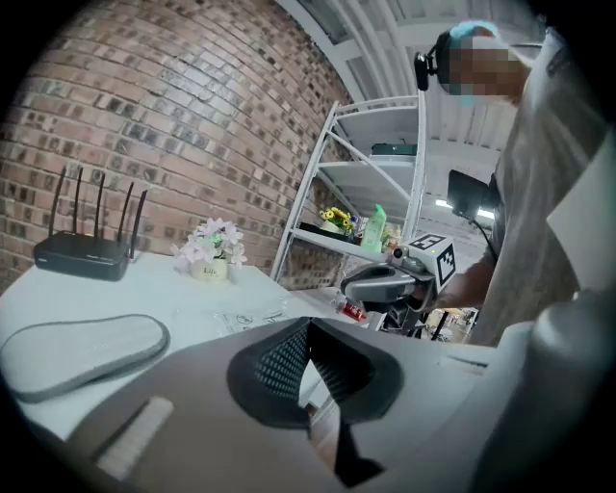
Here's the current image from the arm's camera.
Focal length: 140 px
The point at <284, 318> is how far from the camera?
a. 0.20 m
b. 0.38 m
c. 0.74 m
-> b
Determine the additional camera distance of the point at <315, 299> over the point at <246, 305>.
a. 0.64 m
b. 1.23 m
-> a
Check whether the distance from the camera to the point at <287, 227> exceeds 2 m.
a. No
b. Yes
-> a
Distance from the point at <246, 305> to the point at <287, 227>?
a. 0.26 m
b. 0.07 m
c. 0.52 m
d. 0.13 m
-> c
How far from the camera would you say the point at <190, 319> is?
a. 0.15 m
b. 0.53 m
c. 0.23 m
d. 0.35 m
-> c
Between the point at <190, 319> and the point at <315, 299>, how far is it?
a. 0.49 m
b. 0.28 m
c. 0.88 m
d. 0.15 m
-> c
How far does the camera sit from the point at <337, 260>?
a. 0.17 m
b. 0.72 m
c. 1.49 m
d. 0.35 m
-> c
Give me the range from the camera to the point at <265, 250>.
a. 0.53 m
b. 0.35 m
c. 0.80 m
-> c
